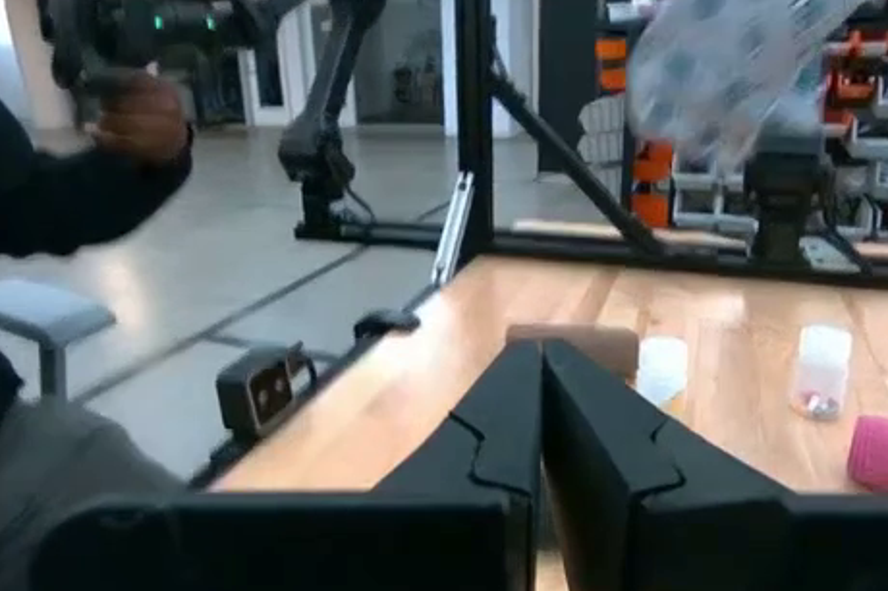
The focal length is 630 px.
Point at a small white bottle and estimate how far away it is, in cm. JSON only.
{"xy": [825, 346], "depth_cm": 43.9}
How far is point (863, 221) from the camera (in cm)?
211.3
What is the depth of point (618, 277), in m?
0.738
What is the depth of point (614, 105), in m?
2.672
